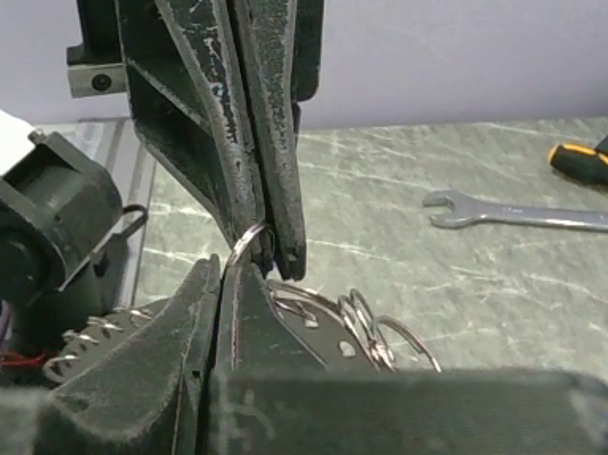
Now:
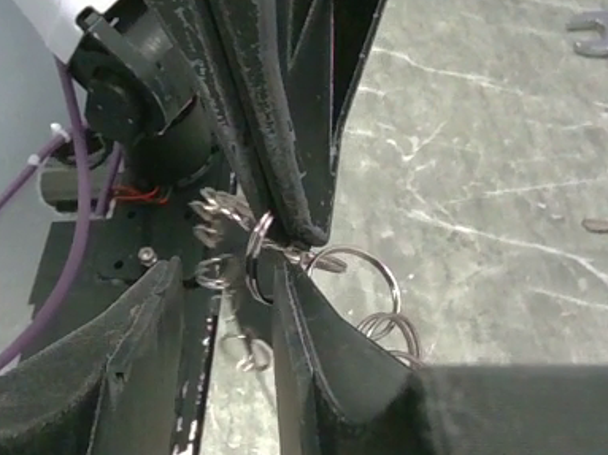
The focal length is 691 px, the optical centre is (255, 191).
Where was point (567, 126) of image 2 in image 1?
[430, 287]
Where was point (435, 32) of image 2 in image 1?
[310, 208]
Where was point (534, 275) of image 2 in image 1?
hidden
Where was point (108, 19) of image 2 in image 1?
[8, 181]
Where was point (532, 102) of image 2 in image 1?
[398, 267]
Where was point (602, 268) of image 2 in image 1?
hidden
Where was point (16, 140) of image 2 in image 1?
out of view
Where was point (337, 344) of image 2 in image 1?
on the gripper
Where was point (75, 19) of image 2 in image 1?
out of view
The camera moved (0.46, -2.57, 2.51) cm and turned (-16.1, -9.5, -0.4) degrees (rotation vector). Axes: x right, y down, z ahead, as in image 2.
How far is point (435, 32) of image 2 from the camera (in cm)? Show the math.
In image 1: (310, 208)
Lens distortion: small
With the camera's turn undone = (310, 208) rotated by (16.1, 9.5, 0.4) degrees = (433, 8)
Disparity in y = 8 − 32 = -24 px
Pixels from centre = 8 − 191 = -183 px
Depth = (focal length × move down − pixels from centre × move ahead) / disparity = (691 × (-2.57) − (-183) × 2.51) / (-24) = (-1775.87 − (-459.33)) / (-24) = -1316.54 / (-24) = 54.9 cm
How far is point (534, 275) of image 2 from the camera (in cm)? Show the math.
In image 1: hidden, so can't triangulate
Depth by eye ≈ 41.2 cm
